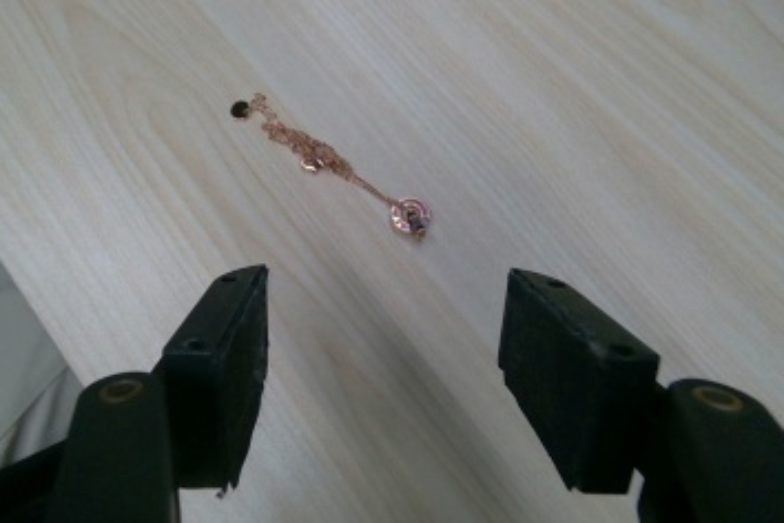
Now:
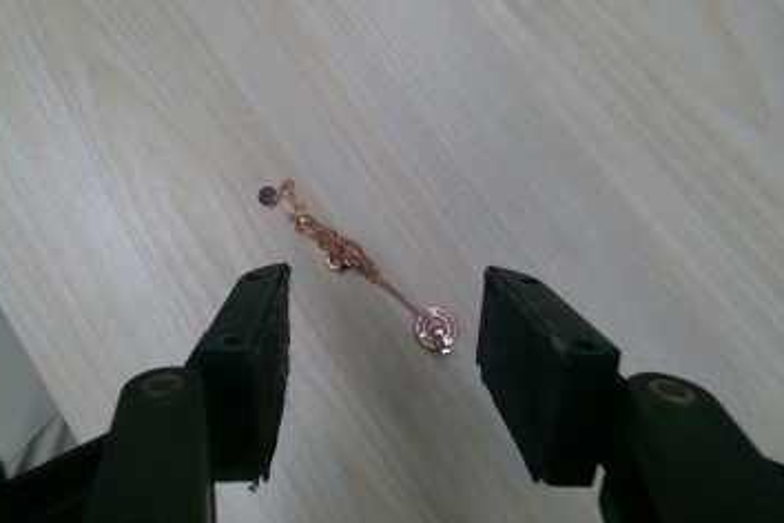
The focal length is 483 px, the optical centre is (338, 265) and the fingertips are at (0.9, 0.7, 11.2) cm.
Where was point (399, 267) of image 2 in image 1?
[371, 162]
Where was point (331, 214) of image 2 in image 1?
[302, 120]
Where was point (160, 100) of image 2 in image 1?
[134, 33]
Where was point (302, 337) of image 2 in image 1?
[283, 243]
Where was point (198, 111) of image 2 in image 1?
[170, 41]
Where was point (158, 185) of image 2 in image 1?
[136, 108]
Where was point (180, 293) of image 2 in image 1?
[161, 207]
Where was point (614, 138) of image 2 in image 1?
[563, 34]
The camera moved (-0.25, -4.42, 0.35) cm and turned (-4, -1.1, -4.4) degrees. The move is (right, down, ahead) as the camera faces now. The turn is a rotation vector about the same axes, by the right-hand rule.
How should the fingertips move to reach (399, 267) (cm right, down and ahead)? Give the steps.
Same point in image 1: (371, 162)
Lens distortion: small
Corrected for the turn = (371, 162) rotated by (4, 1.1, 4.4) degrees = (390, 129)
Disparity in y = 129 − 267 = -138 px
Pixels from centre = 129 − 265 = -136 px
Depth = (focal length × move down − pixels from centre × move ahead) ÷ disparity = (483 × (-4.42) − (-136) × 0.35) ÷ (-138) = (-2134.86 − (-47.6)) ÷ (-138) = -2087.26 ÷ (-138) = 15.1 cm
Right of the camera = (x − centre x) × depth ÷ focal length = (399 − 338) × 15.1 ÷ 483 = 1.9 cm
Down from the camera = (y − centre y) × depth ÷ focal length = (267 − 265) × 15.1 ÷ 483 = 0.1 cm
Offset = (right, down, depth) − fingertips = (1.9, 0.1, 15.1) − (0.9, 0.7, 11.2) = (1.0, -0.6, 3.9) cm
Between the fingers? no
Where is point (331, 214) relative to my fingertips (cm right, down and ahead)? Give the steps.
Same point in image 1: (302, 120)
Lens distortion: small
Corrected for the turn = (302, 120) rotated by (4, 1.1, 4.4) degrees = (323, 81)
Disparity in y = 81 − 214 = -133 px
Pixels from centre = 81 − 265 = -184 px
Depth = (focal length × move down − pixels from centre × move ahead) ÷ disparity = (483 × (-4.42) − (-184) × 0.35) ÷ (-133) = (-2134.86 − (-64.4)) ÷ (-133) = -2070.46 ÷ (-133) = 15.6 cm
Right of the camera = (x − centre x) × depth ÷ focal length = (331 − 338) × 15.6 ÷ 483 = -0.2 cm
Down from the camera = (y − centre y) × depth ÷ focal length = (214 − 265) × 15.6 ÷ 483 = -1.6 cm
Offset = (right, down, depth) − fingertips = (-0.2, -1.6, 15.6) − (0.9, 0.7, 11.2) = (-1.1, -2.3, 4.4) cm
Between the fingers? no
